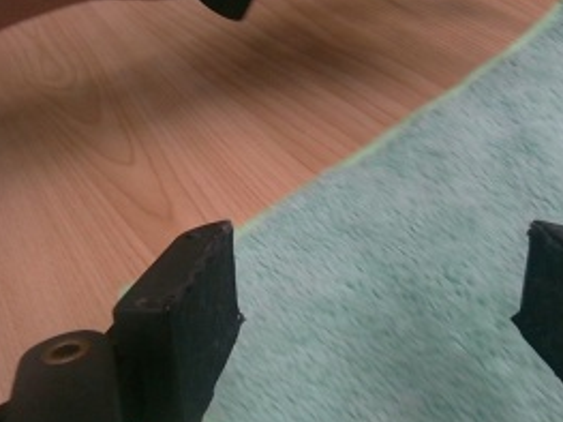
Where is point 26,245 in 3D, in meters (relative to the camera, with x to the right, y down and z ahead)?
(-0.096, 0.013, 0.190)

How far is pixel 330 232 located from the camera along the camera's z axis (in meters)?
0.167

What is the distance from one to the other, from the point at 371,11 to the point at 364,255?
16.2 centimetres

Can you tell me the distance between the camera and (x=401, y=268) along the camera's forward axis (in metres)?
0.151

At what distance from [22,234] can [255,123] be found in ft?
0.338

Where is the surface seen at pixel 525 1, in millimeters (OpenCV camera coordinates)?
(132, -114, 240)

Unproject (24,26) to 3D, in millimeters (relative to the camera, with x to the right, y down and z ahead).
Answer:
(-156, -113, 310)

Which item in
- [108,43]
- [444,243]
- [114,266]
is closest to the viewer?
[444,243]

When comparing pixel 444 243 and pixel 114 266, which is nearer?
pixel 444 243

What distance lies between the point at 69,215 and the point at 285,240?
0.090m

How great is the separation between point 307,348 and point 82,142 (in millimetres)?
148

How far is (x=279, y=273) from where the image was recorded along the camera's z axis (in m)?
0.160

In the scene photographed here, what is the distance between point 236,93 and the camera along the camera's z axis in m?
0.229

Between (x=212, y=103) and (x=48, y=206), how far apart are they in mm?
83

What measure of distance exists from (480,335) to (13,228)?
17.8 cm

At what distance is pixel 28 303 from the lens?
0.563ft

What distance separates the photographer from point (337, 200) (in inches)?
6.90

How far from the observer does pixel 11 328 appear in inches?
6.53

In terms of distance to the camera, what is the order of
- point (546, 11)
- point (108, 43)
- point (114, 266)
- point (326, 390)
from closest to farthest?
point (326, 390)
point (114, 266)
point (546, 11)
point (108, 43)

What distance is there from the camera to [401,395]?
12.6 centimetres

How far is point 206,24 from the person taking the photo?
0.908 feet

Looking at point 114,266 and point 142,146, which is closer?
point 114,266

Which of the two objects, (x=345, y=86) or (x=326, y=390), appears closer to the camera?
(x=326, y=390)
